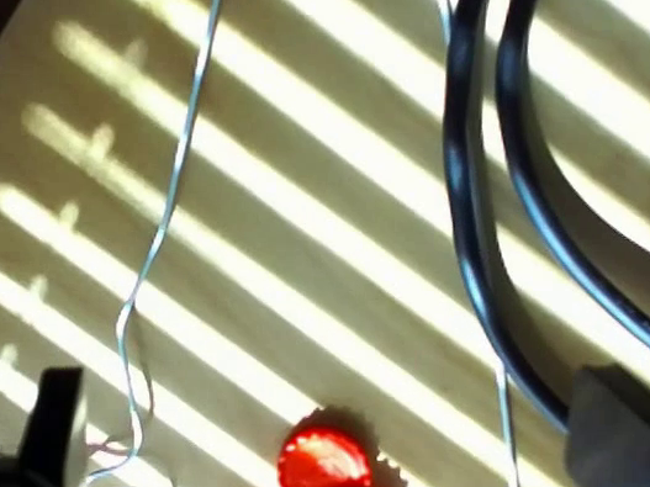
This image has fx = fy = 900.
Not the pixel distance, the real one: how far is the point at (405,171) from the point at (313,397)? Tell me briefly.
About 8.1 centimeters.
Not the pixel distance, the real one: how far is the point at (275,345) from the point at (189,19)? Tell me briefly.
About 10.9 centimeters.
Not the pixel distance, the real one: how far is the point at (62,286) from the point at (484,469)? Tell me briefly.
About 15.6 centimeters.
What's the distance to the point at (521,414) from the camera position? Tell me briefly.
Somewhere near 31.3 centimeters.
